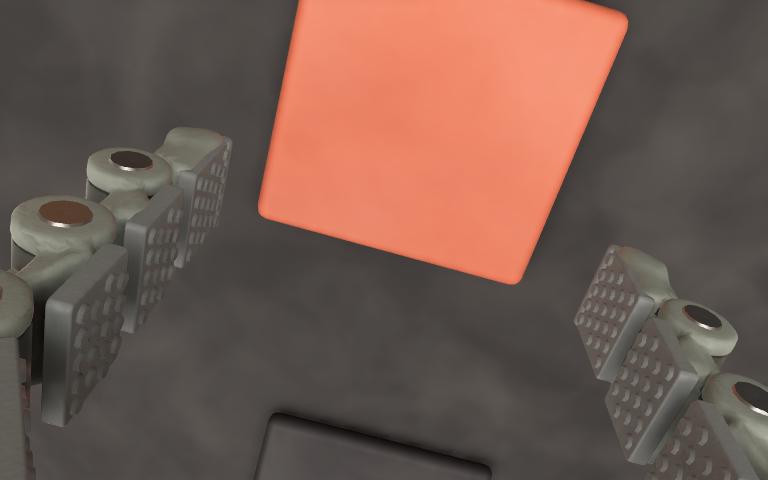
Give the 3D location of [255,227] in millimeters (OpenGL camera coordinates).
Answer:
(-43, 4, -228)

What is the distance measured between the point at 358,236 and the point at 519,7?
84 millimetres

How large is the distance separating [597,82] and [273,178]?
100mm

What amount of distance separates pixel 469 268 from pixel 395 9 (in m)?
0.084

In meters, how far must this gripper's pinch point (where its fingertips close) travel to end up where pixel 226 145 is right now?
0.047

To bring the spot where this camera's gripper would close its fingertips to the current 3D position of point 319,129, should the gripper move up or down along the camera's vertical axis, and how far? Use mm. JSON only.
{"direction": "up", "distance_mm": 36}

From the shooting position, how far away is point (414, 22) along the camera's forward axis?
0.187 metres

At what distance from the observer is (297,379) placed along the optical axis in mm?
255

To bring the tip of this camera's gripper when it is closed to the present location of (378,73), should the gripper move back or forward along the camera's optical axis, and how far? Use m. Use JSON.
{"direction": "forward", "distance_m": 0.044}

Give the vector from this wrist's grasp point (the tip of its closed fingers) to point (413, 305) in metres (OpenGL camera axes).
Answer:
(0.005, -0.019, -0.088)

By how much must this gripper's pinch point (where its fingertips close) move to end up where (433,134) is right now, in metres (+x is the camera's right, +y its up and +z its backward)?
(0.009, 0.035, -0.051)

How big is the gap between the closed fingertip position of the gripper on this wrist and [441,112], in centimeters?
6.4

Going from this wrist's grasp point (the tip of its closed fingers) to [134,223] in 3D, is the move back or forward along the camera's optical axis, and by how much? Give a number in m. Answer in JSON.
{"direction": "back", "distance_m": 0.039}

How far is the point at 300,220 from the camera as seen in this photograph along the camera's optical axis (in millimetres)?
216

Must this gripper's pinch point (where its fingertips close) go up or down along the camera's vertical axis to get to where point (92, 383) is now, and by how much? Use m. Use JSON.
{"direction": "down", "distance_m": 0.018}

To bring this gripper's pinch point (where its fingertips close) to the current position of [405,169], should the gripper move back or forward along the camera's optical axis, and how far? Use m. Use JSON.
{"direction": "forward", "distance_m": 0.057}

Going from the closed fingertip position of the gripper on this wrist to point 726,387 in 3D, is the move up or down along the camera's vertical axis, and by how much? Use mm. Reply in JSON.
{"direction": "down", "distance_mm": 21}

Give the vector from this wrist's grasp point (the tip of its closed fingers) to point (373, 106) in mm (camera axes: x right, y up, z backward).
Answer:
(-9, 42, -49)

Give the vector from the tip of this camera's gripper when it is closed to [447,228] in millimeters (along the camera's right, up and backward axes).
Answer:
(14, 7, -65)

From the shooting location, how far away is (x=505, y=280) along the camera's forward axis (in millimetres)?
222
